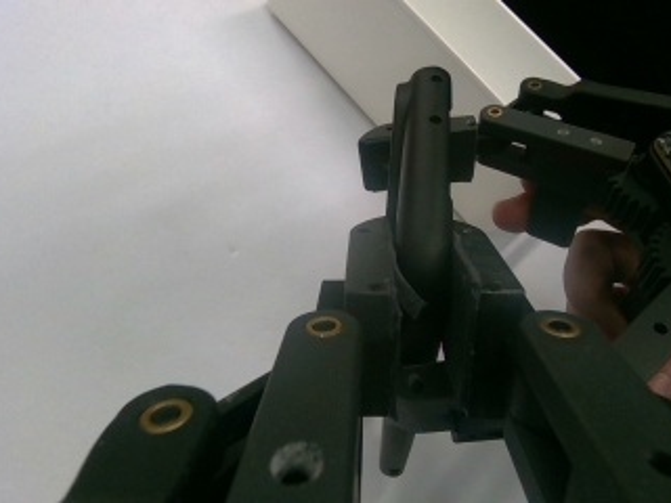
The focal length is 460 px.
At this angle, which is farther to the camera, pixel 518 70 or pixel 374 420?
pixel 518 70

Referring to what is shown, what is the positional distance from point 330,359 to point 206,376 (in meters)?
0.178

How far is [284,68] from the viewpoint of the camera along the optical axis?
346 millimetres

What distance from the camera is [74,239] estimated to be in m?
0.237

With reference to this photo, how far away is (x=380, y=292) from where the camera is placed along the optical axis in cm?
8.0

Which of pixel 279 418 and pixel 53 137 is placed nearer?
pixel 279 418

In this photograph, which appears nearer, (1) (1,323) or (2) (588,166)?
(2) (588,166)

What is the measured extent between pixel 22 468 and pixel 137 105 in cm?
20.3

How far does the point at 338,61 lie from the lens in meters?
0.341

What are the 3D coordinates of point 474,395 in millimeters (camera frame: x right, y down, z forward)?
(25, 25, 79)

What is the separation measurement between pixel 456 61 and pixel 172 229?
193mm

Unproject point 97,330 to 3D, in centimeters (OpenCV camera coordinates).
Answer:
(-11.2, 3.7, 22.1)

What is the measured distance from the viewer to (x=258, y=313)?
25.0 centimetres

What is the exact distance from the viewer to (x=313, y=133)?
0.325 meters

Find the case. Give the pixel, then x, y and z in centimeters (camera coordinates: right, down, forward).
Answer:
[424,189], at (2.0, -1.4, 10.2)

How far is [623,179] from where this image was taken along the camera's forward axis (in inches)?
4.98

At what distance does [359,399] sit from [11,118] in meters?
0.282

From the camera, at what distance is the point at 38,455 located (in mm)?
192
